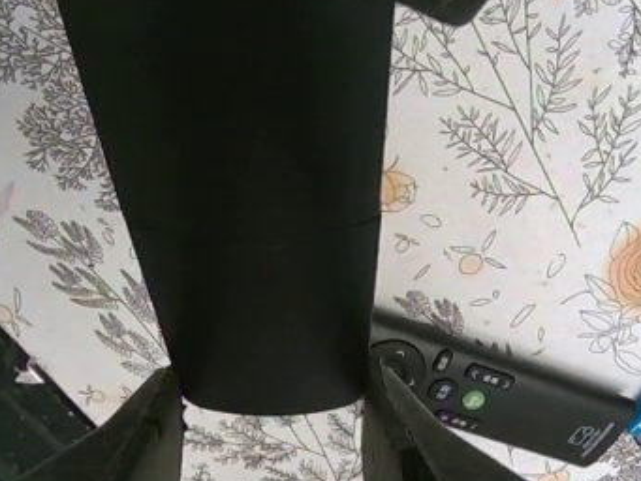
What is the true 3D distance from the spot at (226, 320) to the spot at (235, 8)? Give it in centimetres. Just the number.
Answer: 5.5
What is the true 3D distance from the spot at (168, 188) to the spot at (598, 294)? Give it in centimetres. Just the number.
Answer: 23.3
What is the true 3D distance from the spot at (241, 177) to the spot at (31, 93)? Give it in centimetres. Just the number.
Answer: 15.8
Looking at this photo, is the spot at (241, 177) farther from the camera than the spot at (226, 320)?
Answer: nope
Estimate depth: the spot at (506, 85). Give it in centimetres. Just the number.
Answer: 24.9
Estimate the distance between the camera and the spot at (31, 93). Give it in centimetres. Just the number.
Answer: 23.3
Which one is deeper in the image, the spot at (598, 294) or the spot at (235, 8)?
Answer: spot at (598, 294)
